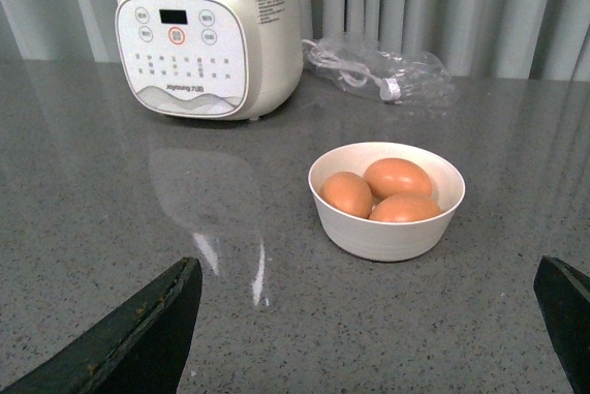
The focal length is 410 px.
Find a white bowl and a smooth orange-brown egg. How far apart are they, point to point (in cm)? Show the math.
White bowl: pixel (375, 241), depth ≈ 28.1 cm
Smooth orange-brown egg: pixel (390, 176), depth ≈ 33.6 cm
Difference in the image plane ≈ 4.8 cm
Depth difference = 33.6 − 28.1 = 5.5 cm
Straight-line distance = √(difference in the image plane² + depth difference²) = √(4.8² + 5.5²) = 7.3 cm
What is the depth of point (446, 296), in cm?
27.5
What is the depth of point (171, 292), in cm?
8.3
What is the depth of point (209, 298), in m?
0.272
